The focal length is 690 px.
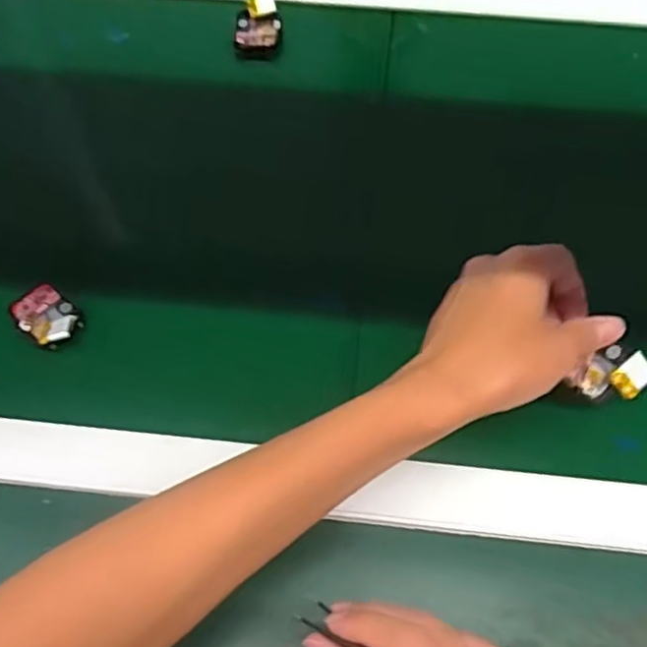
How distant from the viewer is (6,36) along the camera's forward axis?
2.088 feet

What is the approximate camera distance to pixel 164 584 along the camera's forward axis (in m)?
0.272

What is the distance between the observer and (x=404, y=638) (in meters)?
0.281

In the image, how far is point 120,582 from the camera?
0.861 feet

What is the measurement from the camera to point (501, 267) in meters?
0.362

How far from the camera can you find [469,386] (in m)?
0.321
